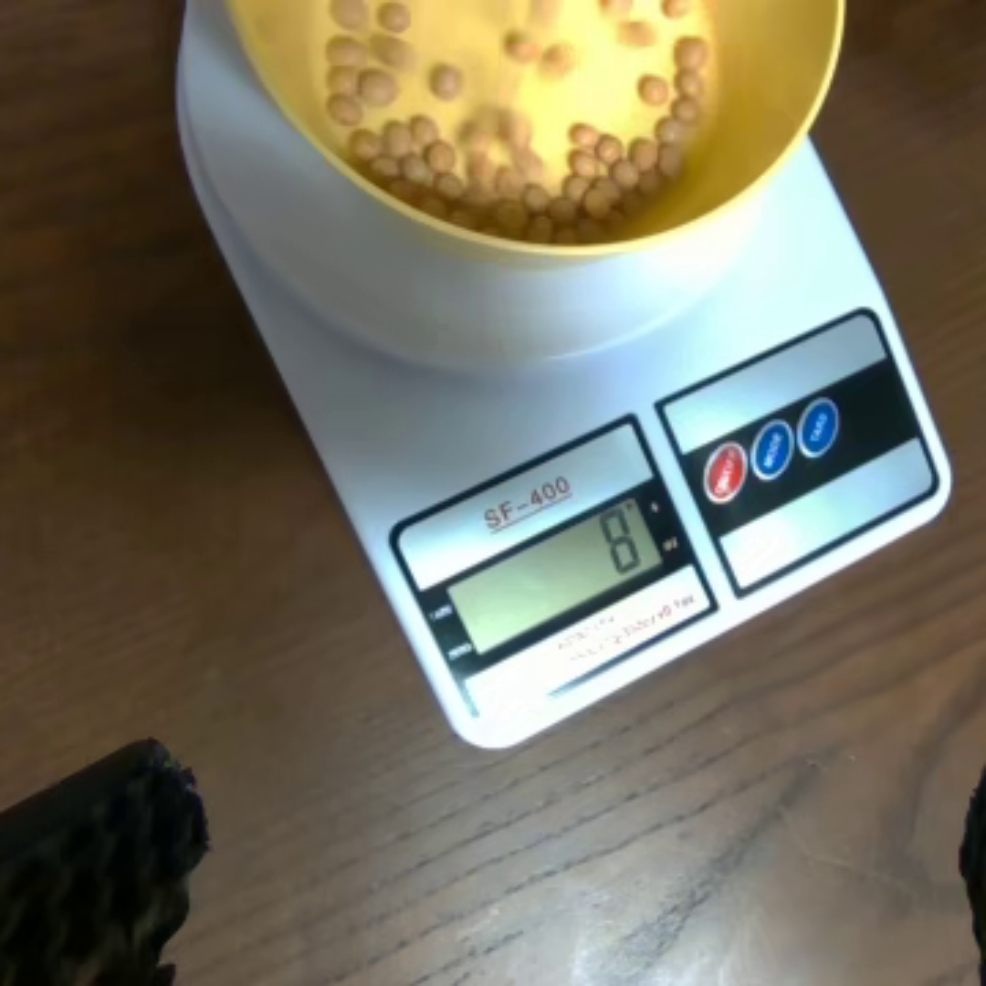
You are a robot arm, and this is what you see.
How far off is the beans at (505,138) from the fingertips in each gripper direction? Answer in millimetres. Tell me briefly. Roughly 20 mm to the left, 56 mm up and 144 mm forward.
How far is the fingertip position from the dull grey display at (562,582)? Answer in millimetres. Tell me briefly. It's 128 mm.
What's the spacing between the jaw tips and the scale at (368,436)? Answer in millimetres. Tell me briefly. That's about 137 mm.
